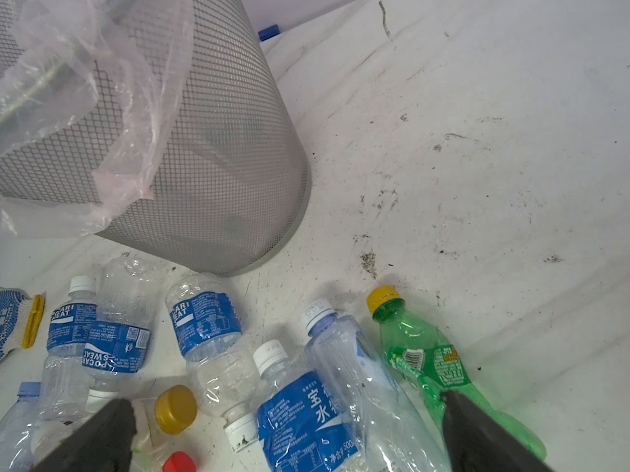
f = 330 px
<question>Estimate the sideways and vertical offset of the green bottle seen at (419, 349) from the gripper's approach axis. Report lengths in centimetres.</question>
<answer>Move the gripper 10.8 cm to the right and 10.6 cm down.</answer>
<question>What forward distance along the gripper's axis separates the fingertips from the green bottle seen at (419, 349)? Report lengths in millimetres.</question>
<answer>It's 123 mm.</answer>
